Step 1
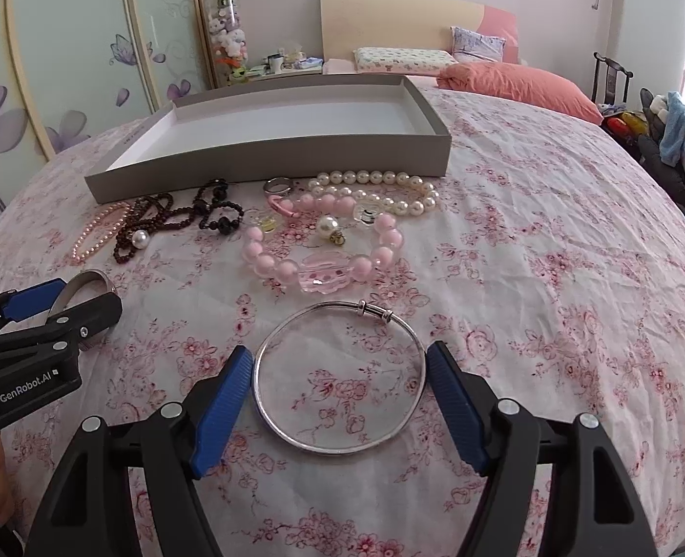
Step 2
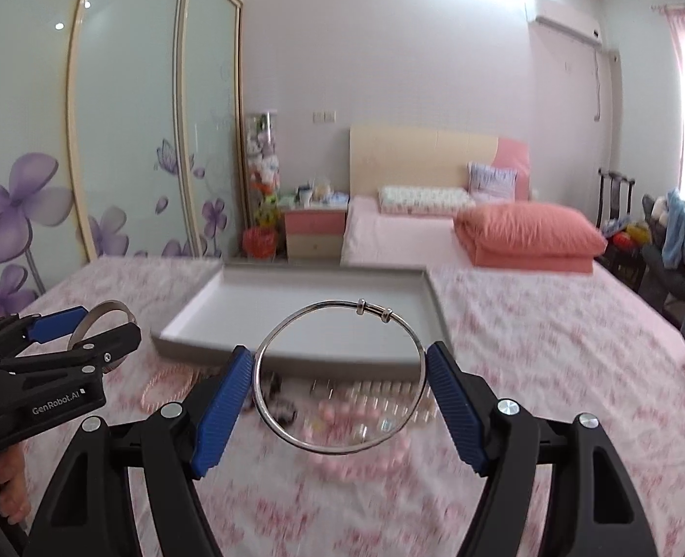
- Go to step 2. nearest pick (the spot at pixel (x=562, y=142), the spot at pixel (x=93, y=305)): The spot at pixel (x=93, y=305).
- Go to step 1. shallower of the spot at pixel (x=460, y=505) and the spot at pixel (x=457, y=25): The spot at pixel (x=460, y=505).
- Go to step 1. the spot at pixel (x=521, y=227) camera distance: 17.2 cm.
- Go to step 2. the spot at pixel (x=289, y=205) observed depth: 209.5 cm.
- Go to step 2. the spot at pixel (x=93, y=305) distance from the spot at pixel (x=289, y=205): 179.7 cm.
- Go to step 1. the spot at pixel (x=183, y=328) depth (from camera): 13.5 cm.
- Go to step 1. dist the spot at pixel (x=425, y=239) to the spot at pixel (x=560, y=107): 126.0 cm.
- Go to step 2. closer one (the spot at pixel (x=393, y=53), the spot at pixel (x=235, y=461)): The spot at pixel (x=235, y=461).
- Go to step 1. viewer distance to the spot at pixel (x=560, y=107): 83.2 cm.
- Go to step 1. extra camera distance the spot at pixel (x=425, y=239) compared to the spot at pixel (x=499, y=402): 9.8 cm.
